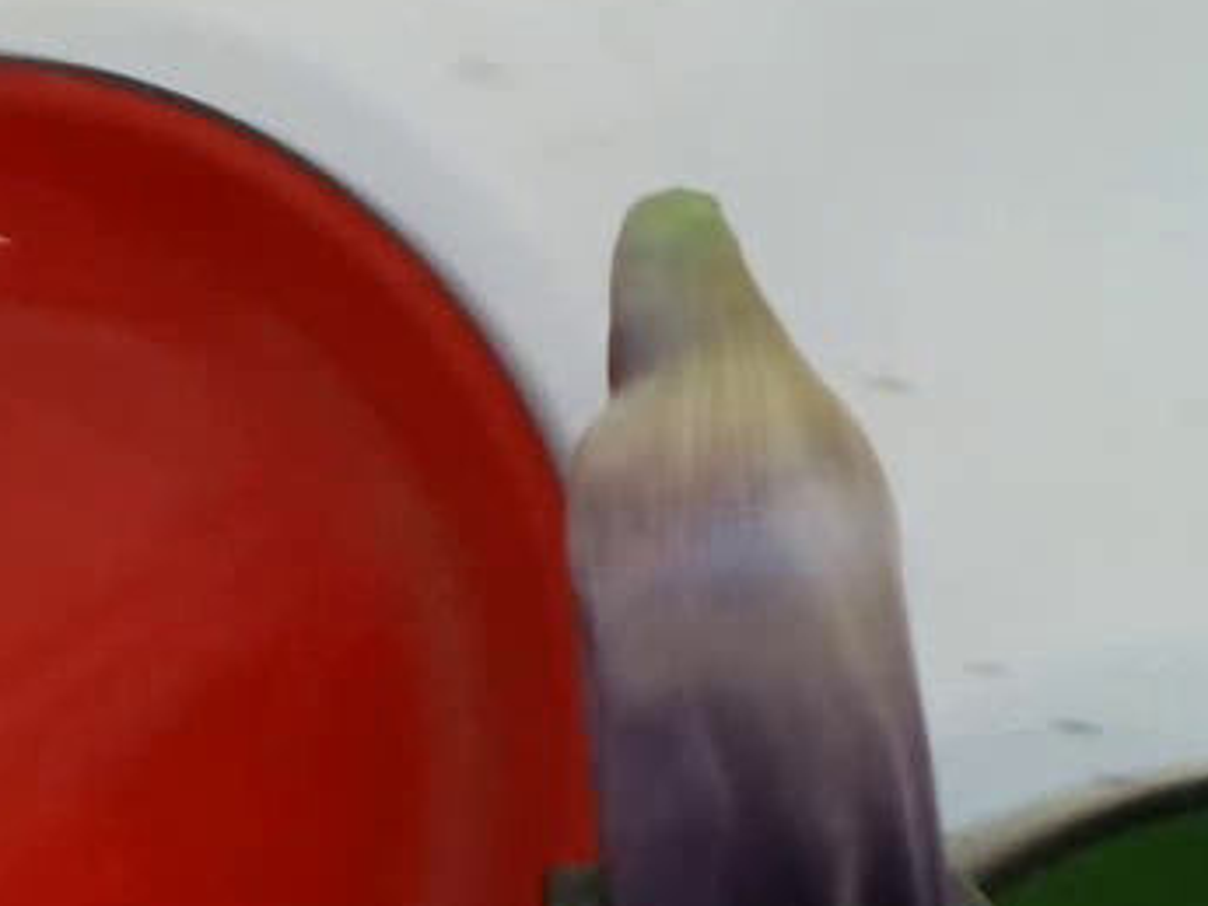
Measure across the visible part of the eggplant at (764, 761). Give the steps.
True size ≈ 2.4 cm
Opposite edges: (595, 785), (925, 740)
Size in the image = √((925 − 595)² + (785 − 740)²) = 333 px
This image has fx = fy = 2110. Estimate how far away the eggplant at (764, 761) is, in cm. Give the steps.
Distance = focal length × true size ÷ size in the image = 2110 × 2.4 ÷ 333 = 15.2 cm
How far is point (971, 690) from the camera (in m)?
0.383
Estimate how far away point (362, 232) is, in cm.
38.3
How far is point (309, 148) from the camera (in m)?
0.413
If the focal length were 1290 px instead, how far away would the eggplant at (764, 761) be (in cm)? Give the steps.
Distance = focal length × true size ÷ size in the image = 1290 × 2.4 ÷ 333 = 9.3 cm
